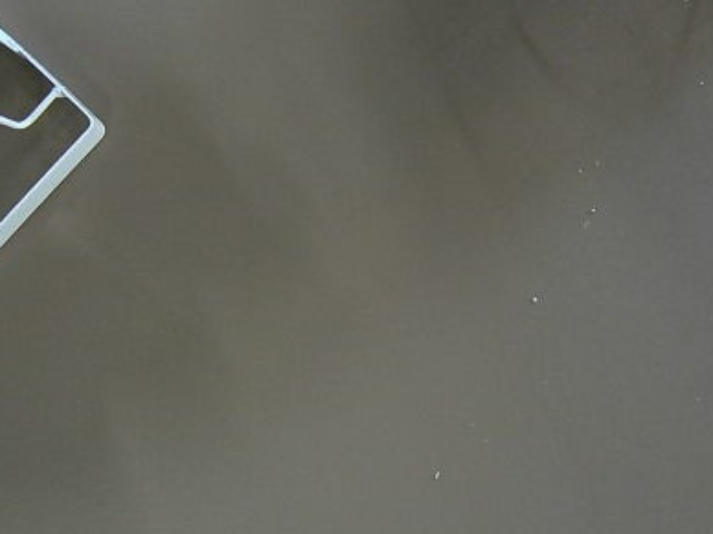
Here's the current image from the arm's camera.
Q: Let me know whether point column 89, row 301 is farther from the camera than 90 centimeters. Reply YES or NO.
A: NO
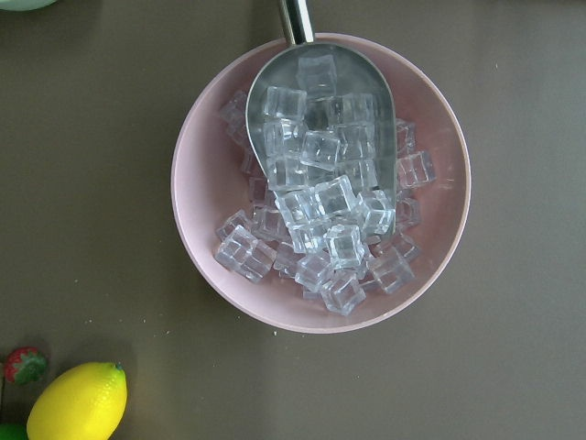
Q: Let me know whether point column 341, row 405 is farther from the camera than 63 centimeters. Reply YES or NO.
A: NO
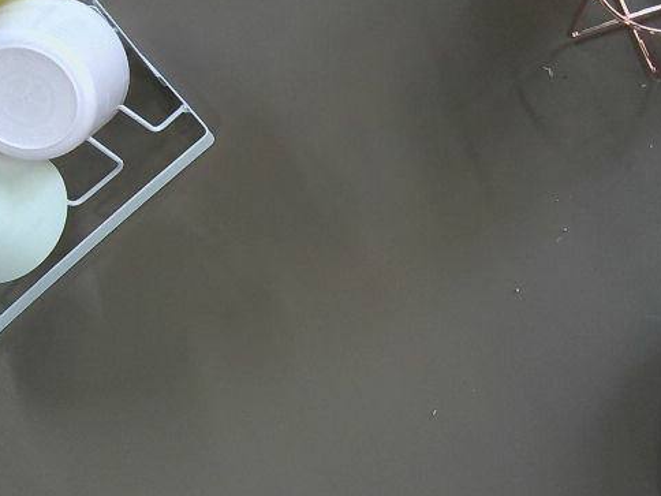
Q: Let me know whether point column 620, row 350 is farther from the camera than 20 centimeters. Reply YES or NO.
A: YES
